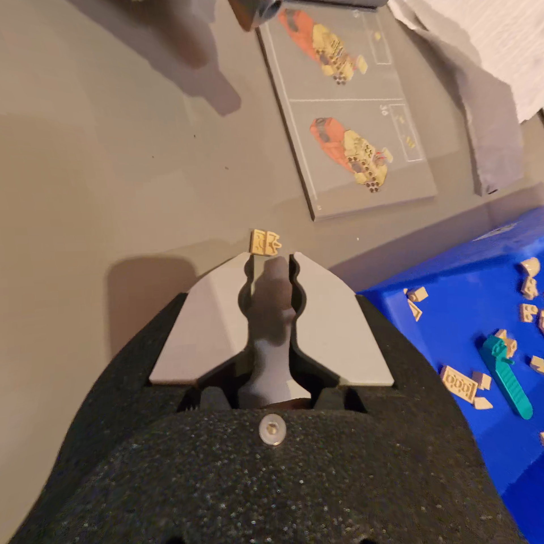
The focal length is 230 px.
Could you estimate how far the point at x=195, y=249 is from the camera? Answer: About 15 centimeters from the camera.
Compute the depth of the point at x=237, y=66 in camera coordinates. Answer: Looks like 17 centimeters.
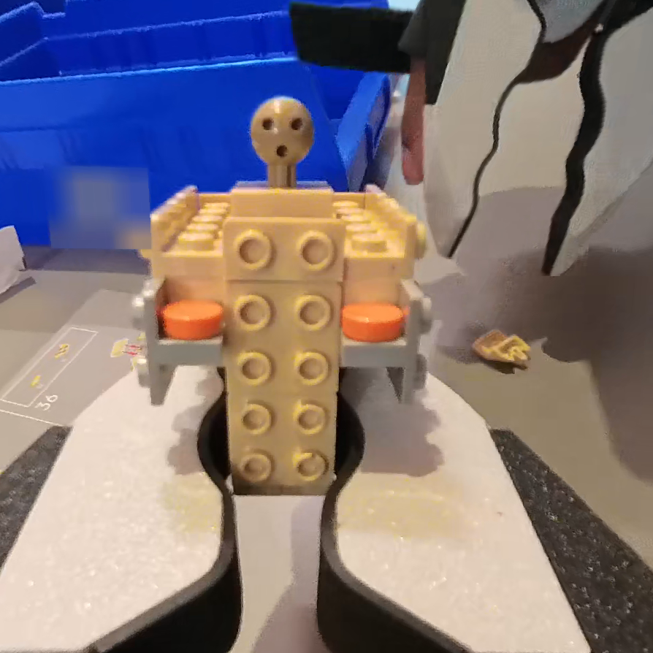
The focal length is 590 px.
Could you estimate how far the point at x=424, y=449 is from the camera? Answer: About 9 centimeters from the camera.
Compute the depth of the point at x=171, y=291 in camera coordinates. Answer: Looks like 8 centimeters.
